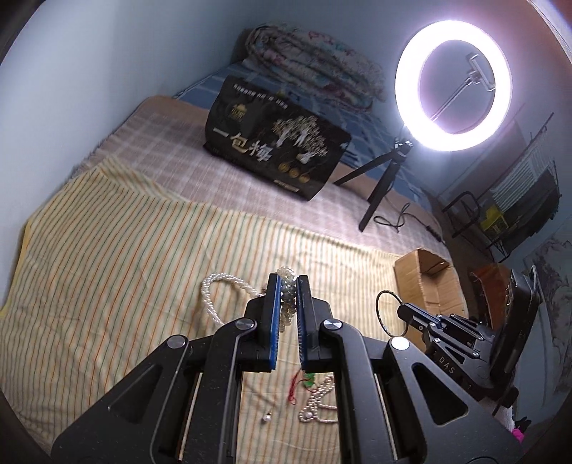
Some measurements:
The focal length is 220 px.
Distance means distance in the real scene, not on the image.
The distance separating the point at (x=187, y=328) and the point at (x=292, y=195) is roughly 289 mm.
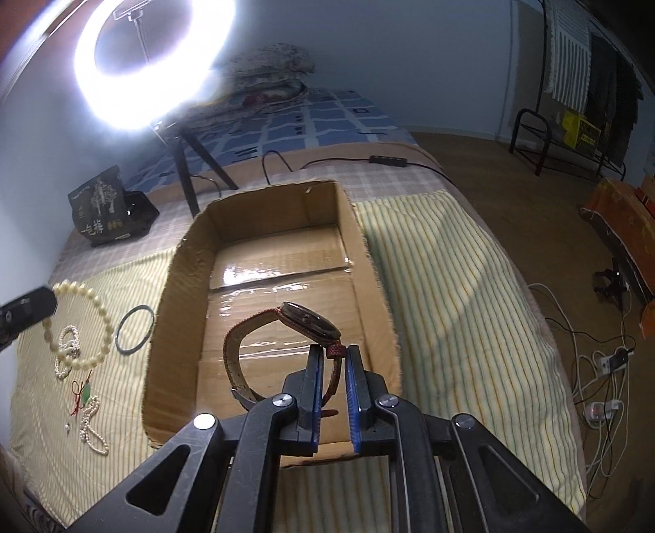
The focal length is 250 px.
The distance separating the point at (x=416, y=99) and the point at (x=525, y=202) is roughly 975 mm.
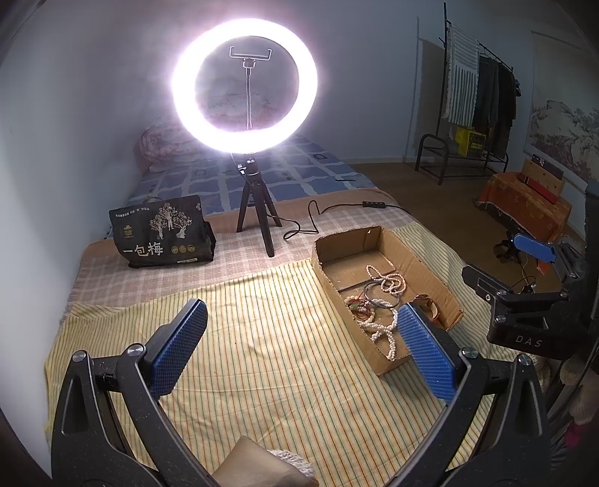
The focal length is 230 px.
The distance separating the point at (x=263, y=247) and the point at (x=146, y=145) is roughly 900 mm.
